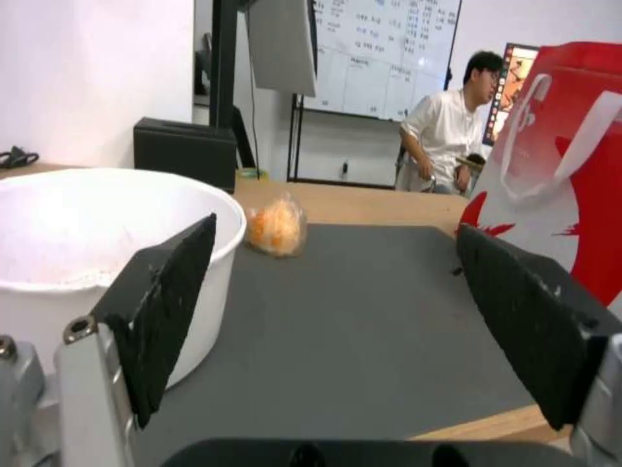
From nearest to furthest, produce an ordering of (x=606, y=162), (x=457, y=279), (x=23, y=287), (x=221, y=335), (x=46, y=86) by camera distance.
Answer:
(x=23, y=287) → (x=221, y=335) → (x=606, y=162) → (x=457, y=279) → (x=46, y=86)

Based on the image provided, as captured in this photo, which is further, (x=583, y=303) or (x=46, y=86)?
(x=46, y=86)

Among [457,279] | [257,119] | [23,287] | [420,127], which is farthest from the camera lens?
[257,119]

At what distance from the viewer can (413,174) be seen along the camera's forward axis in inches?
90.59

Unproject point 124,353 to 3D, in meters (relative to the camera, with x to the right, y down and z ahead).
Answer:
(-0.046, 0.022, 0.077)

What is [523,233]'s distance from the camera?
48.2cm

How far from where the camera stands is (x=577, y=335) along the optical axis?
70 mm

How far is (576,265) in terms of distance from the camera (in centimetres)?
42.5

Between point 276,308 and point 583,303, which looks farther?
point 276,308

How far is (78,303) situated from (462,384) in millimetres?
348

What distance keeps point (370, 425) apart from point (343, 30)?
9.629 ft

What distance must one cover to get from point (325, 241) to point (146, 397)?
494 millimetres

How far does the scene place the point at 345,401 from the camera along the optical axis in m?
0.286

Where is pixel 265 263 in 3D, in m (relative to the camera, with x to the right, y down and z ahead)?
(-0.066, 0.032, 0.468)

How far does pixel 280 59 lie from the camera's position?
73.02 inches

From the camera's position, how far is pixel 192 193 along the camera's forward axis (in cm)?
38.7

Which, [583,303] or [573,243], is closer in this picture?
[583,303]

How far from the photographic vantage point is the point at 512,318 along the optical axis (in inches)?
3.56

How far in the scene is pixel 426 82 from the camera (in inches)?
125.76

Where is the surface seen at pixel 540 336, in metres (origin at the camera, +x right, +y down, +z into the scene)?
(0.059, 0.020, 0.081)

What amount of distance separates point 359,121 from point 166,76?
2.733 m

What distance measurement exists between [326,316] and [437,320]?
6.13 inches

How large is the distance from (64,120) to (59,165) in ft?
0.248
